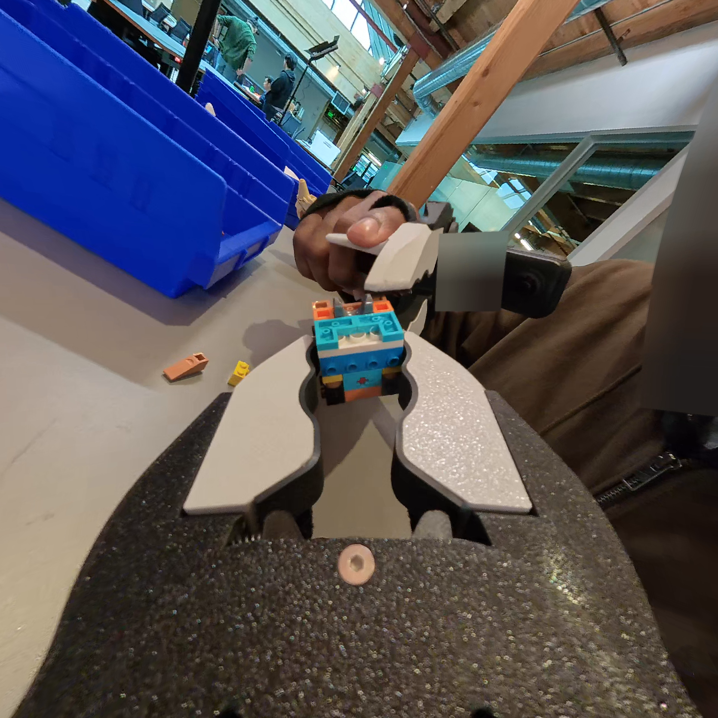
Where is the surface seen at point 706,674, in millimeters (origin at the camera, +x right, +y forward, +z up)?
(172, 149, -156)

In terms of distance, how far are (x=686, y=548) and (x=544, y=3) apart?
196.6cm

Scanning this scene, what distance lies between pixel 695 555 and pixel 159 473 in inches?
10.92

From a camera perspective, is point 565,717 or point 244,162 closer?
point 565,717

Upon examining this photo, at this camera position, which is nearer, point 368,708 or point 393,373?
point 368,708

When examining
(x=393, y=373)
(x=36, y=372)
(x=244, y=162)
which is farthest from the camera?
(x=244, y=162)

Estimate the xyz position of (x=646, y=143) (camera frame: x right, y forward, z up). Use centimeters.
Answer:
(202.0, 211.4, 151.3)

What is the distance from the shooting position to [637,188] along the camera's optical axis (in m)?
2.59

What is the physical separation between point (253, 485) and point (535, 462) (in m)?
0.07

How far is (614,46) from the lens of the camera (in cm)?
246.2

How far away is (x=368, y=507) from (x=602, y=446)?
190 mm

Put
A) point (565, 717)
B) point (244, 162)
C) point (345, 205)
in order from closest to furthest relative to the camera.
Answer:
point (565, 717)
point (345, 205)
point (244, 162)

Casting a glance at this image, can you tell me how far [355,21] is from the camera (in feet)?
16.33

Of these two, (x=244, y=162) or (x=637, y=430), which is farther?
(x=244, y=162)

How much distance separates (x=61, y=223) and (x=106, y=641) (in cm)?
27.0

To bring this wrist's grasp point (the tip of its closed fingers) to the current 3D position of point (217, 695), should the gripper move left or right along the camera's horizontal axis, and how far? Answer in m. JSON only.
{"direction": "left", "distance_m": 0.017}

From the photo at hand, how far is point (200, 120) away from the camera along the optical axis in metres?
0.33

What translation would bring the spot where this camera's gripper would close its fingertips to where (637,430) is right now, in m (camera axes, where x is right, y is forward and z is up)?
(0.209, 0.082, -0.063)

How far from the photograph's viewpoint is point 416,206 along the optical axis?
5.289 ft

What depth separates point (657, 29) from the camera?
2369 millimetres

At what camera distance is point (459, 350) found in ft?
1.33

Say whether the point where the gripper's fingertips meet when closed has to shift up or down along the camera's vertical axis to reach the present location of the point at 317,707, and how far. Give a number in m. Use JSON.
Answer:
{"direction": "down", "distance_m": 0.052}

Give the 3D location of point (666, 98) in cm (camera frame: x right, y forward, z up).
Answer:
(212.8, 208.4, 180.0)

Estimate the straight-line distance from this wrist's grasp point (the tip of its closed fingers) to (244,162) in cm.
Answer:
32.8

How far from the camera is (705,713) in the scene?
0.469 ft

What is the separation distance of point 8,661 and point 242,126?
2.773ft

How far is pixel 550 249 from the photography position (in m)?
4.70
